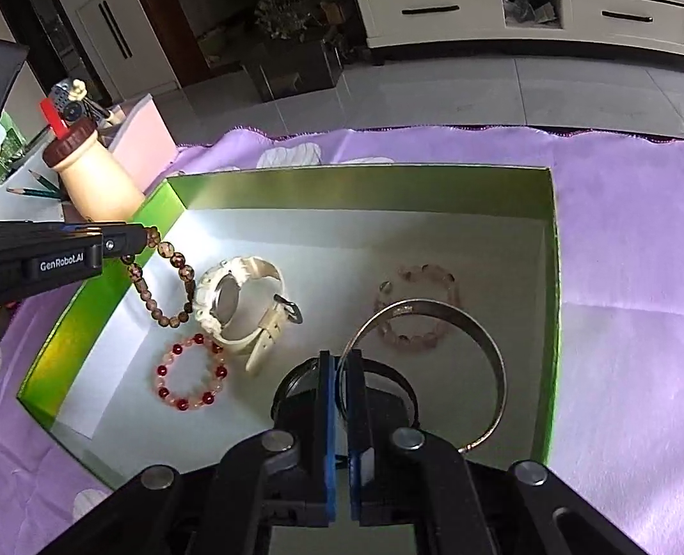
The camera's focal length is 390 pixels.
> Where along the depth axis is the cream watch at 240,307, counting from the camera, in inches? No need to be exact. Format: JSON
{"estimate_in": 11}
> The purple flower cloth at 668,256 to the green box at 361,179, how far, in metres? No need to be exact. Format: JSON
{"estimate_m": 0.22}
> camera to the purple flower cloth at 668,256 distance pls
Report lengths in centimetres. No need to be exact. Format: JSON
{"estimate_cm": 20}
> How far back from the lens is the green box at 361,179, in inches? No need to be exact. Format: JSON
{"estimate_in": 9}
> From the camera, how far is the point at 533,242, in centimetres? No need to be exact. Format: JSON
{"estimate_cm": 21}
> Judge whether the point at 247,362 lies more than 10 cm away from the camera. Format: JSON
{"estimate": true}
